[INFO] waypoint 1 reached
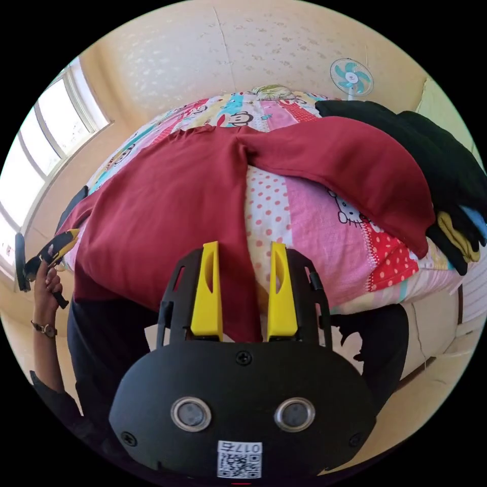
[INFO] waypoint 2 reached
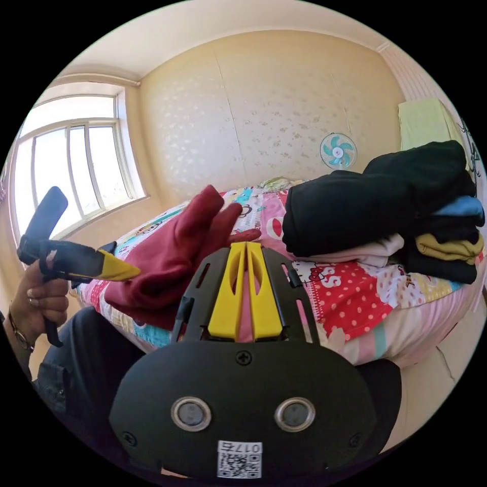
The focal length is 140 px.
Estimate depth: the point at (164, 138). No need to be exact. Roughly 1.46 m from the viewpoint.
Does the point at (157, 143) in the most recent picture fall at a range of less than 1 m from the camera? No.
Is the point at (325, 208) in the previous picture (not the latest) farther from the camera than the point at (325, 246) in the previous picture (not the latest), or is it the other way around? The farther one is the point at (325, 208) in the previous picture (not the latest).
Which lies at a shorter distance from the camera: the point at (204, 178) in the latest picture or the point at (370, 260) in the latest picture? The nearer one is the point at (370, 260) in the latest picture.
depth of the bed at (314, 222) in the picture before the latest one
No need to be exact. About 0.19 m.
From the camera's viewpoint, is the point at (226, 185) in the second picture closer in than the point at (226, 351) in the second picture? No.
